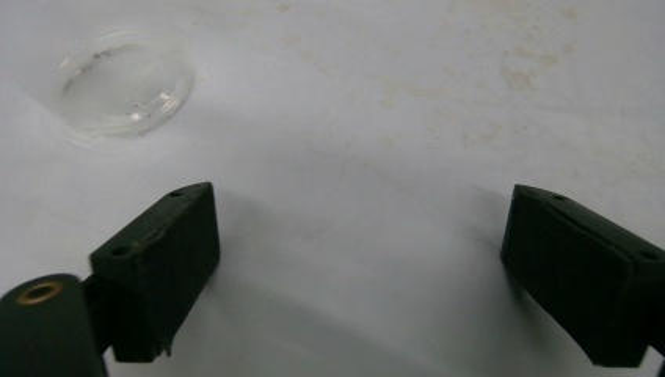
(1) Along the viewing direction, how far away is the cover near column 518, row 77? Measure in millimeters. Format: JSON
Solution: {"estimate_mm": 135}
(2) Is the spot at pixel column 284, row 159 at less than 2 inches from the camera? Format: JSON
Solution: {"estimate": false}
